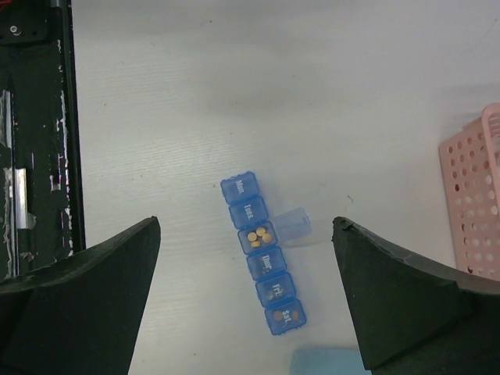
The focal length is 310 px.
Quick check: fingertips to the pink basket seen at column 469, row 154, along the approach axis, how far?
Close to 14.2 cm.
How close are the fingertips to the teal cloth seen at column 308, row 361, distance-wise?
The gap is 24.0 cm.
In order to align with the pink basket, should the arm translate left or right?
Should be right.
